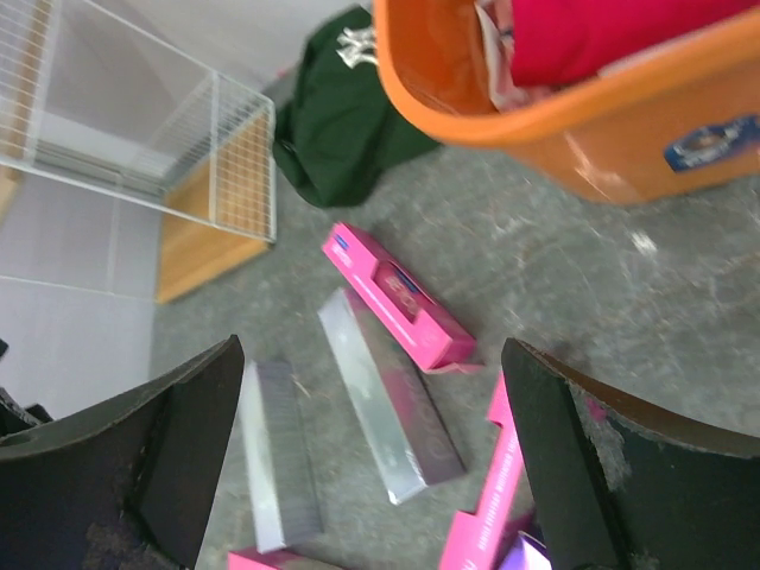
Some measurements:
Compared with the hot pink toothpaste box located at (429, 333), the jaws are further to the left in the image.
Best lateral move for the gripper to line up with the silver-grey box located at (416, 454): right.
